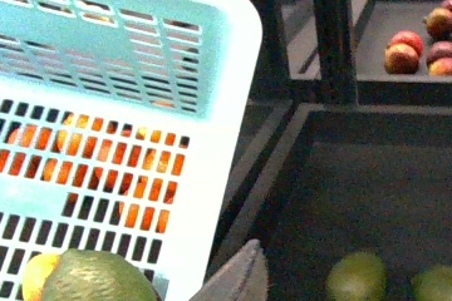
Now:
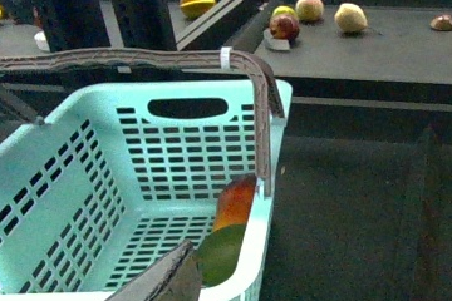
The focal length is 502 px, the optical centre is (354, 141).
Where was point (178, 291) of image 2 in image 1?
on the gripper
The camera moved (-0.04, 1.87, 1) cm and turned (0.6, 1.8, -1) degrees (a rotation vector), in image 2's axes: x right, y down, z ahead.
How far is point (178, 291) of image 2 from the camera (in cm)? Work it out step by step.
Same point in image 1: it moves with the camera, so can't triangulate
Estimated depth ≈ 8.8 cm
